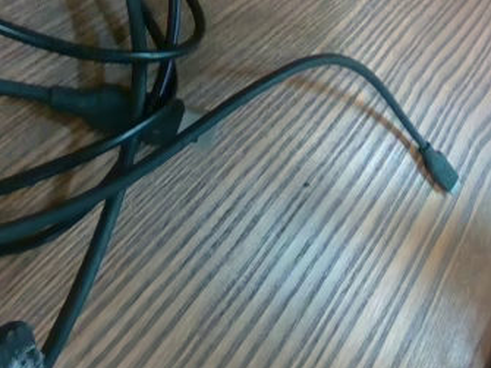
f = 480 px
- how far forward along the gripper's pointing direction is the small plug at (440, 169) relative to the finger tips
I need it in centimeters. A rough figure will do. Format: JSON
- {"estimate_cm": 17}
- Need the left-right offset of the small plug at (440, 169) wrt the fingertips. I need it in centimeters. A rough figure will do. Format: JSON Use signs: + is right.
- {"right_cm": 9}
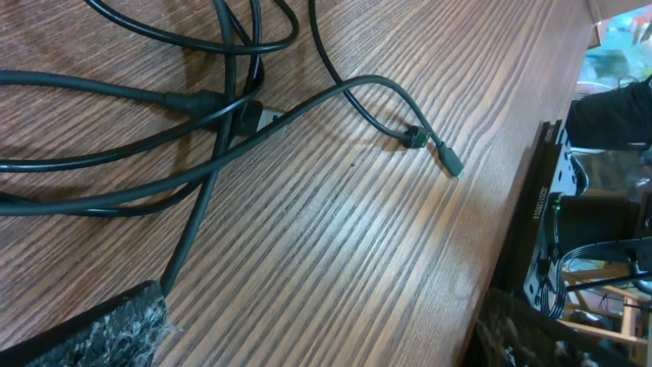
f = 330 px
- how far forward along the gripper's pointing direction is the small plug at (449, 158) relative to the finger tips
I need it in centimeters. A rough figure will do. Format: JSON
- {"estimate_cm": 17}
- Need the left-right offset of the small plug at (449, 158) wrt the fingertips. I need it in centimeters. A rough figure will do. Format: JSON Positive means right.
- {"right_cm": 10}
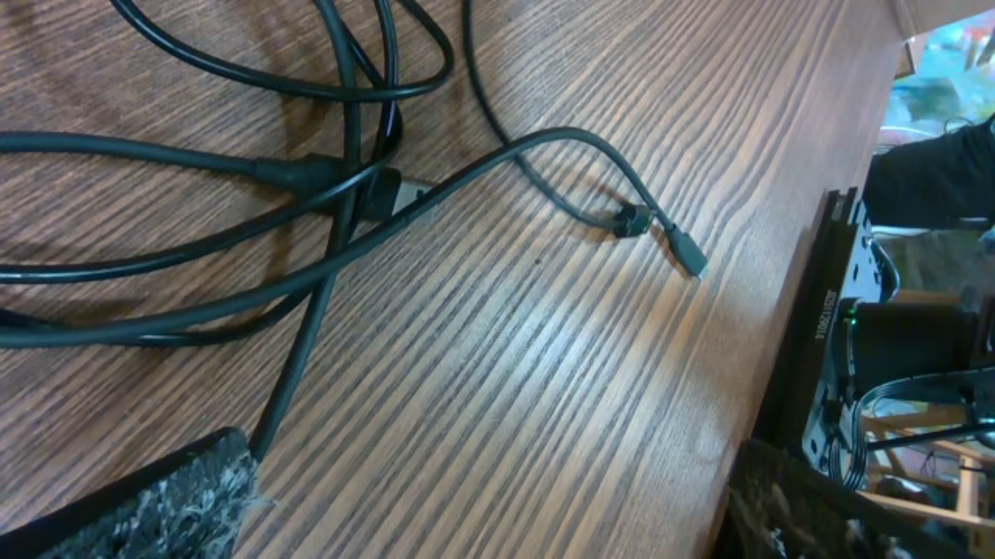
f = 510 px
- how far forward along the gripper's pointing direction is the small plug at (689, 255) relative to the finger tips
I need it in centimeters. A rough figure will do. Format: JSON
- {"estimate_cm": 17}
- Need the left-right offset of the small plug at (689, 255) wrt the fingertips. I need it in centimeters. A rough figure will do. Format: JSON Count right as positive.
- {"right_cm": 10}
